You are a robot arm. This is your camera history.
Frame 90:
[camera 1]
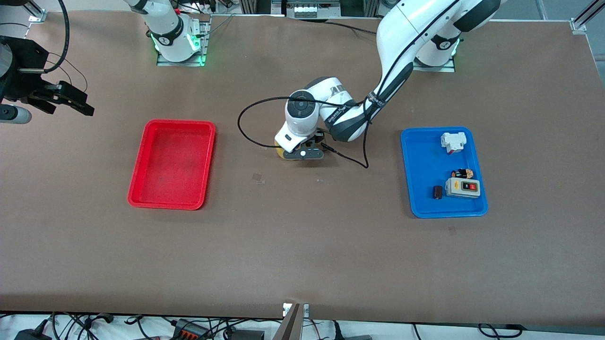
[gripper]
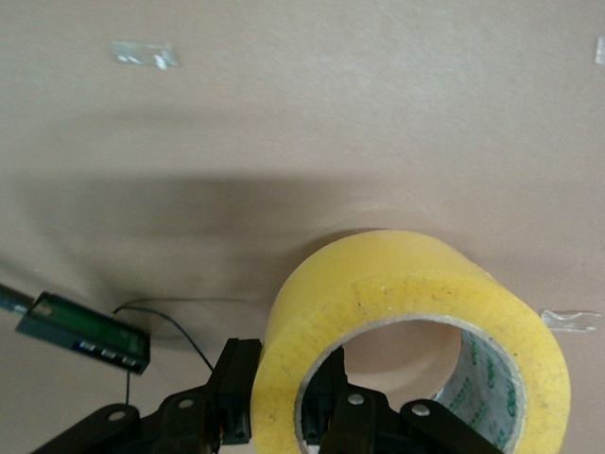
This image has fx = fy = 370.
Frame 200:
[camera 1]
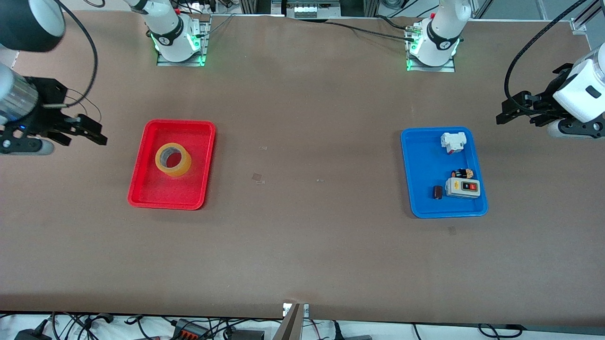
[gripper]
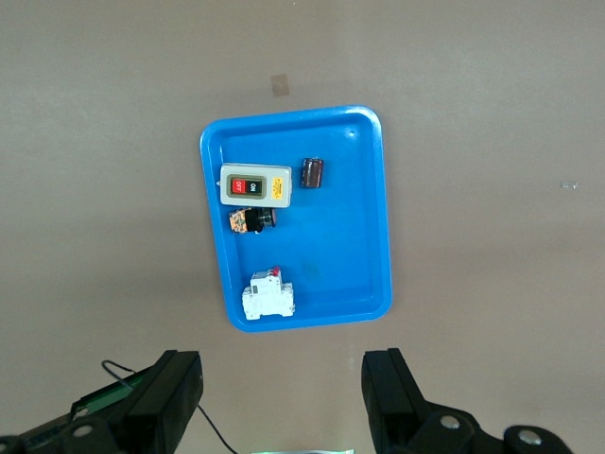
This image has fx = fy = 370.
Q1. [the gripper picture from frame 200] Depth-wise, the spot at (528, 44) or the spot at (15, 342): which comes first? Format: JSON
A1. {"value": "spot at (528, 44)"}

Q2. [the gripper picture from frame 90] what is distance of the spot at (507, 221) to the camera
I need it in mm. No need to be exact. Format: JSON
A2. {"value_mm": 177}

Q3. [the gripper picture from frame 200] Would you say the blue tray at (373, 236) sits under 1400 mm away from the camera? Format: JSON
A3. {"value": true}

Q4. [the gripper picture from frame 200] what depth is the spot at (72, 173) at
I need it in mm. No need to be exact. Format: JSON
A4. {"value_mm": 560}

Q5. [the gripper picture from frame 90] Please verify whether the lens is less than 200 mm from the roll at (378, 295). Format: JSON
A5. {"value": true}

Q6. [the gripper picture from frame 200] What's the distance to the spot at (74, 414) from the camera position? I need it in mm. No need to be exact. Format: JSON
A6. {"value_mm": 327}

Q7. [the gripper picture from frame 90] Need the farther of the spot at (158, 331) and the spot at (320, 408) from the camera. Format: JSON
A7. {"value": "spot at (158, 331)"}

